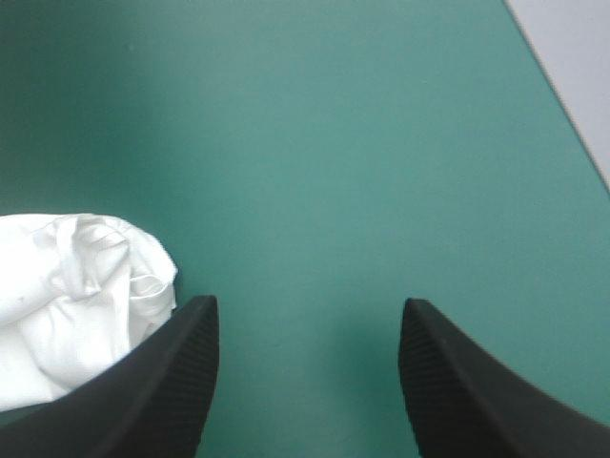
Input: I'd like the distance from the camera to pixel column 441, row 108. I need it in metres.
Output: Approximately 0.352 m
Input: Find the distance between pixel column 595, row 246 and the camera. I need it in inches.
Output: Approximately 12.2 in
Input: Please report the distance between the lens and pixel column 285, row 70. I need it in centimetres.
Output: Approximately 37.9 cm
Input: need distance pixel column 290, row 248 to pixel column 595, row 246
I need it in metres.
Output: Approximately 0.203 m
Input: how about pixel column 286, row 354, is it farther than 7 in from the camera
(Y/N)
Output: Y
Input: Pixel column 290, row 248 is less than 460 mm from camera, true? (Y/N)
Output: Y
